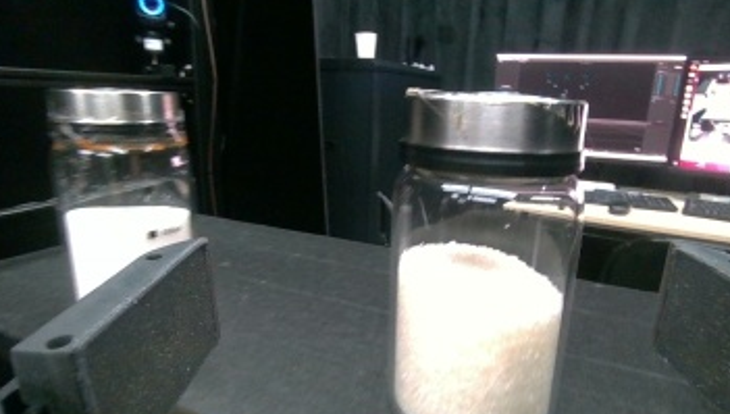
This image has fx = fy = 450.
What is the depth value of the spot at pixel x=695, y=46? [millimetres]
Estimated at 1669 millimetres.
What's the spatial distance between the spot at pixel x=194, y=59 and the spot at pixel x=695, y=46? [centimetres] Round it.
Looks like 181 centimetres.
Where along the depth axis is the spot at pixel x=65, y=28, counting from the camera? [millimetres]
1265 millimetres.
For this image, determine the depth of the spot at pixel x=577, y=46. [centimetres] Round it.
I'd say 189 centimetres.
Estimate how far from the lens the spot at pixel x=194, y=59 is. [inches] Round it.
It's 55 inches away.
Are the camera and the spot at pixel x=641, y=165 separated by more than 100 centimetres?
Yes.
